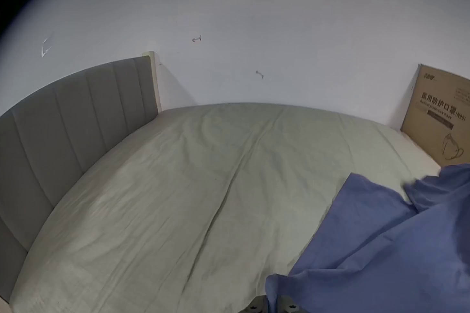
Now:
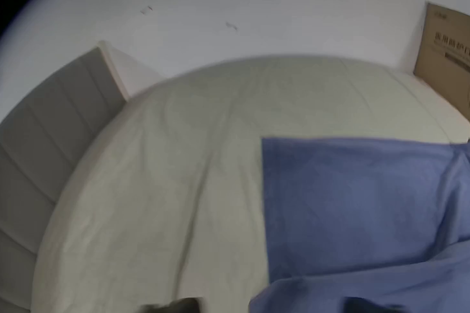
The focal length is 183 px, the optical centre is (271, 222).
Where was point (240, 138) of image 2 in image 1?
[261, 157]
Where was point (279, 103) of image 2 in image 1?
[289, 141]
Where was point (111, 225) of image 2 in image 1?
[156, 191]
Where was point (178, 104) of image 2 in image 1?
[212, 126]
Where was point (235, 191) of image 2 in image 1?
[257, 184]
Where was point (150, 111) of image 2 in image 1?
[188, 125]
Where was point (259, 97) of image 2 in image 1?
[275, 135]
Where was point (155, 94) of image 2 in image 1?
[190, 114]
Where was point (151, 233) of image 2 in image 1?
[194, 198]
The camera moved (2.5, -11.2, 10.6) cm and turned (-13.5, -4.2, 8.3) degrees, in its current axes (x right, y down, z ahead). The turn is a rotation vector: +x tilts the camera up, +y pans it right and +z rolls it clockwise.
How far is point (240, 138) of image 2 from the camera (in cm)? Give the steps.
Match in image 1: (261, 157)
Lens distortion: too large to triangulate
Estimated depth ≈ 26.8 cm
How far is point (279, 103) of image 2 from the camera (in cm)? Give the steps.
Match in image 1: (289, 141)
Lens distortion: too large to triangulate
Estimated depth ≈ 31.6 cm
